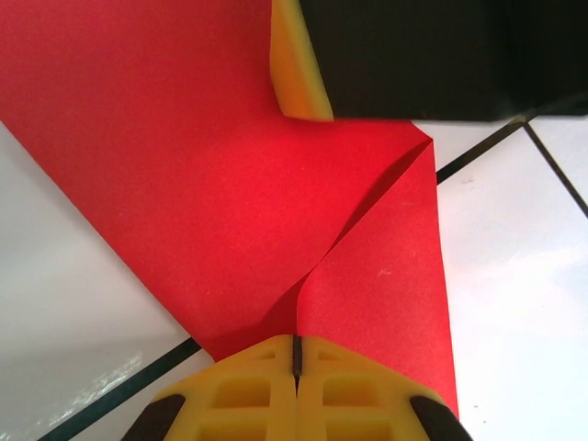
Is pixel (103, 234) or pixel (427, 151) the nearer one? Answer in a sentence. Comparing pixel (103, 234) with pixel (427, 151), the nearer to the camera is pixel (103, 234).
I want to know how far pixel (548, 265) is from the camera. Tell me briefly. Pixel (548, 265) lies at roughly 12.7 centimetres from the camera.
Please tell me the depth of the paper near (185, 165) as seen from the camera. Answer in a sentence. By my estimate, the paper near (185, 165) is 10.0 centimetres from the camera.
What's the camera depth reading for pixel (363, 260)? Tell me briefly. Measured from the camera, pixel (363, 260) is 10.7 centimetres away.
